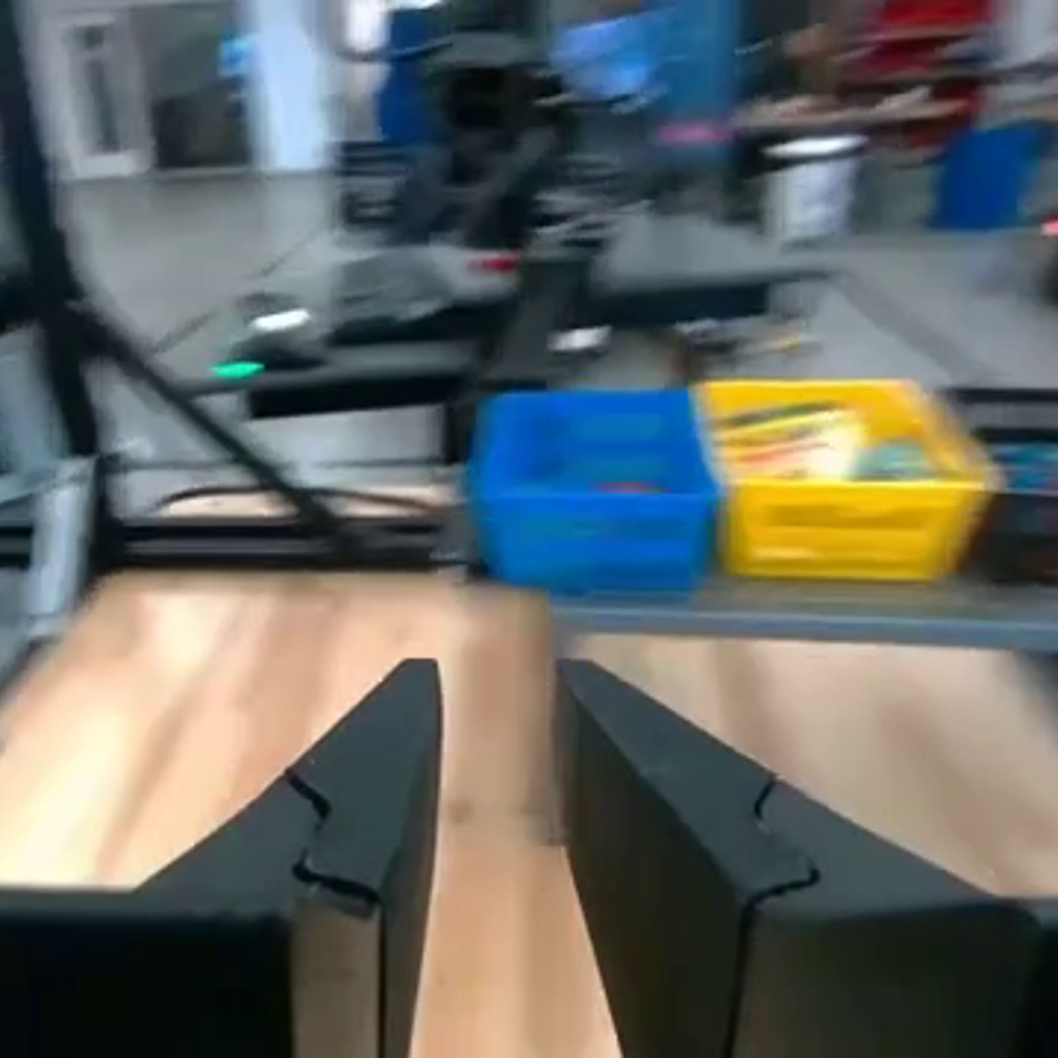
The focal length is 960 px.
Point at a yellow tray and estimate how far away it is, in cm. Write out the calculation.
Position in the image: (821, 530)
Edges: (724, 480), (991, 480)
Apparent size = 991 - 724 = 267 px
Real size ≈ 11.8 cm
Depth = focal length * real size / apparent size = 960 * 11.8 / 267 = 42.4 cm
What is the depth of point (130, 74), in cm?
537.5
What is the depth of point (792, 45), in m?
5.200
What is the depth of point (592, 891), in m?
0.090
